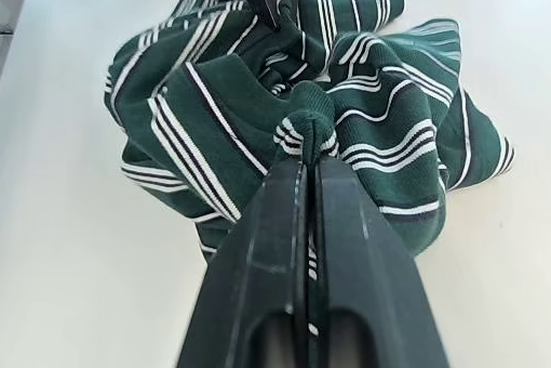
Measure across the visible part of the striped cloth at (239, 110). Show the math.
Actual size ≈ 16.9 cm
Edges: (112, 114), (473, 104)
Apparent size = sqrt((473 - 112)^2 + (114 - 104)^2) = 361 px
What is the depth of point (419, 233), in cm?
10.9
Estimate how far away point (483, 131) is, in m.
0.15
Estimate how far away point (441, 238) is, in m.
0.15
